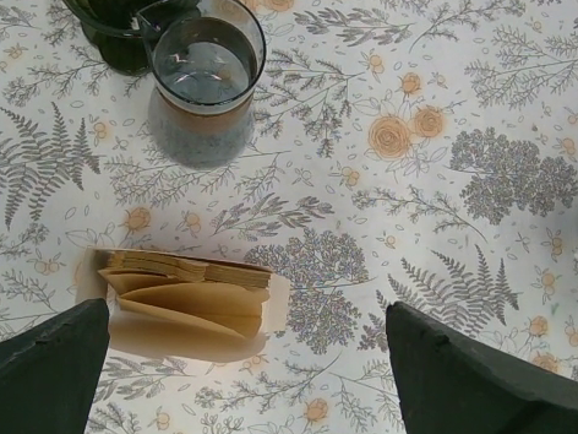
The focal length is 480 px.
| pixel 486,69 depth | 47.4 centimetres |
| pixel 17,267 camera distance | 36.7 centimetres |
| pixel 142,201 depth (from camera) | 39.4 centimetres |
